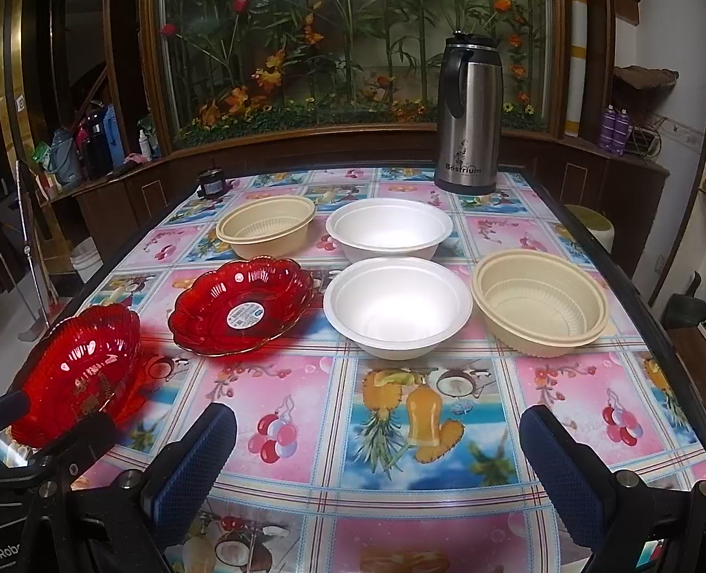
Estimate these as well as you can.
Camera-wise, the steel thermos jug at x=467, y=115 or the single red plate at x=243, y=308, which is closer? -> The single red plate.
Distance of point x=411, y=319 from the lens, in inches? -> Approximately 13.4 in.
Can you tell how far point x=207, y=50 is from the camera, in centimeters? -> Approximately 116.9 cm.
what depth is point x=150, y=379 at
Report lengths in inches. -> Approximately 11.7 in.
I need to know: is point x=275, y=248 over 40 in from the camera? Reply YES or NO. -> NO.
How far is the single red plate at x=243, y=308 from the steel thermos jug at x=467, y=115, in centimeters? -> Approximately 47.6 cm.
